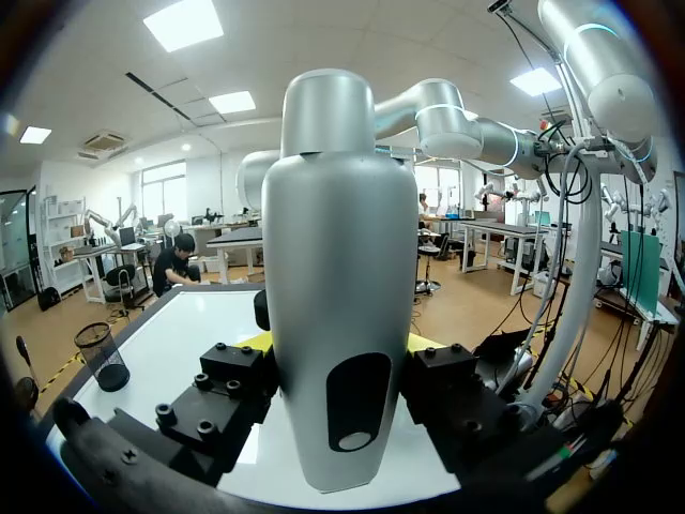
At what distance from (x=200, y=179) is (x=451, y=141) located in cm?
582.0

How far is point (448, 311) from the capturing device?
1981 millimetres

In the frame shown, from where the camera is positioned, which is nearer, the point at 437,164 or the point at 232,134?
the point at 232,134

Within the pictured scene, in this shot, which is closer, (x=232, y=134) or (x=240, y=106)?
(x=240, y=106)

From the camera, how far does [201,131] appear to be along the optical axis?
3.059 m

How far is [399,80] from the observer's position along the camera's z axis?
7.446 feet

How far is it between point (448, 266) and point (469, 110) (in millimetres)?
2725

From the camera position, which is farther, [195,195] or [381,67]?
[195,195]

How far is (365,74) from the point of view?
2157 millimetres

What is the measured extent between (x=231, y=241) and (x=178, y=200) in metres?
4.588

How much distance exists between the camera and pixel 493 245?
4.459 metres

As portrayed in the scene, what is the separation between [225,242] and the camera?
1.646 meters

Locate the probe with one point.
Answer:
(336,268)

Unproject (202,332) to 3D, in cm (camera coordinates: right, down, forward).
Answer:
(-30.5, 18.1, 40.8)

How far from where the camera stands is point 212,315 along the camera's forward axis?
1.614 feet

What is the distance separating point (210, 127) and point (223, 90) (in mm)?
1240

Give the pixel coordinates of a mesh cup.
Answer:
(101,359)

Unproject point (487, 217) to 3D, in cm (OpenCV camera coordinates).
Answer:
(376.5, -83.7, 490.9)

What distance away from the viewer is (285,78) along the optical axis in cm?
215.8
